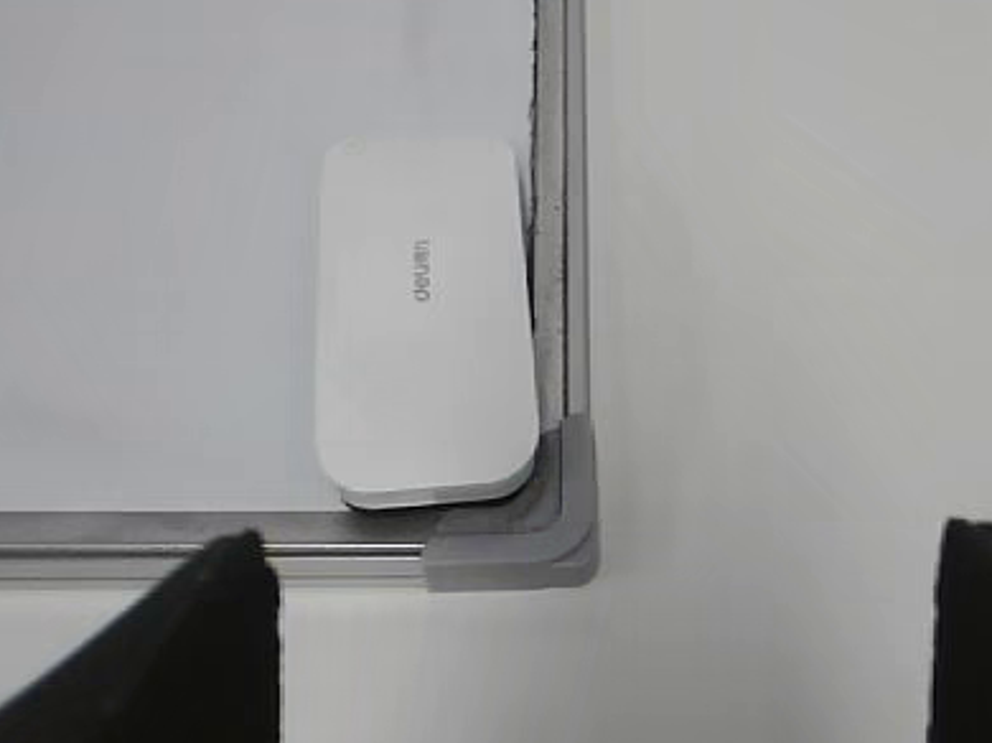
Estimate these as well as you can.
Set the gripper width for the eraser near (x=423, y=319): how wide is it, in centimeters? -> 6.3 centimeters.
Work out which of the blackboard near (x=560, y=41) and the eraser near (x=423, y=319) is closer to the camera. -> The eraser.
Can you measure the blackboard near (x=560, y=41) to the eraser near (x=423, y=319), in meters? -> 0.140 meters.
